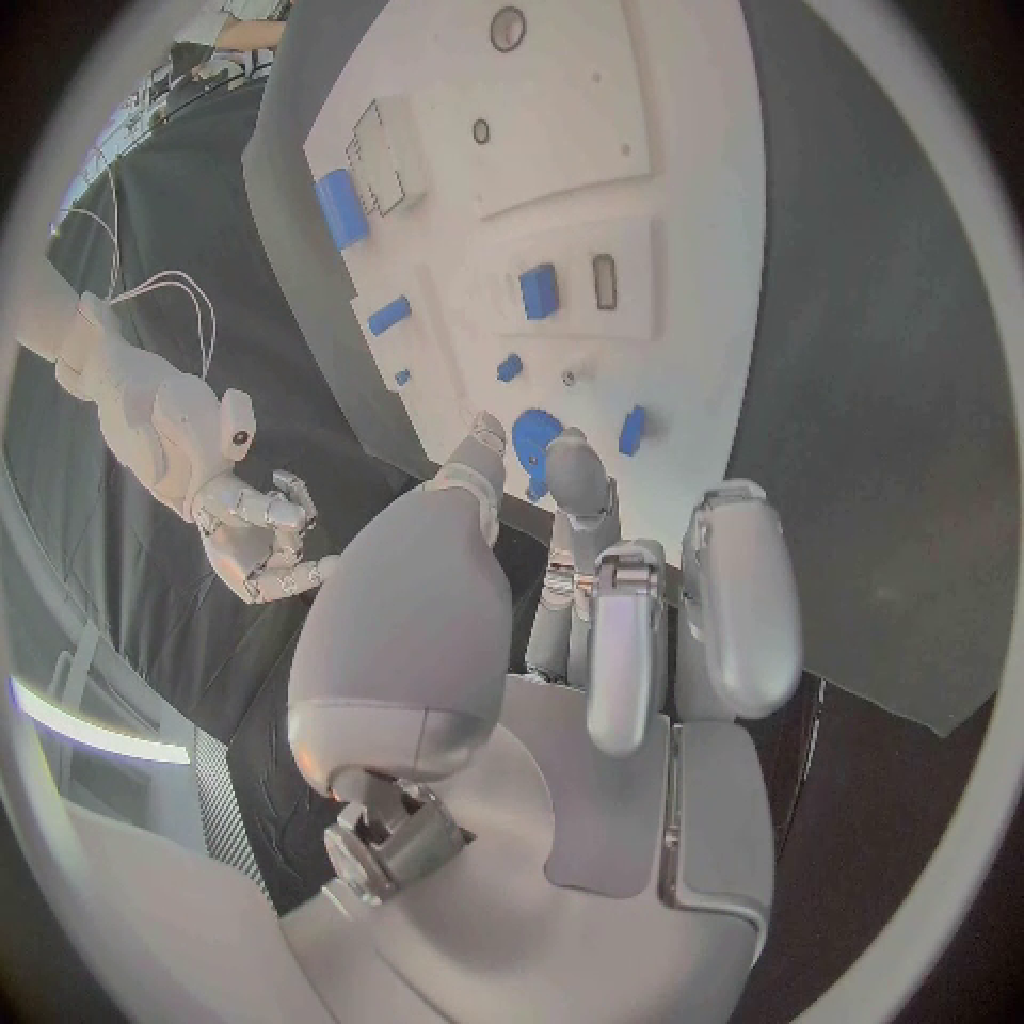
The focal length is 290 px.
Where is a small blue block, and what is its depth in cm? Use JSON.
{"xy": [538, 286], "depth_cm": 13.9}
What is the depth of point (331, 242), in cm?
25.0
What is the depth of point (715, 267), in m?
0.096
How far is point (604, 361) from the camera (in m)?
0.168
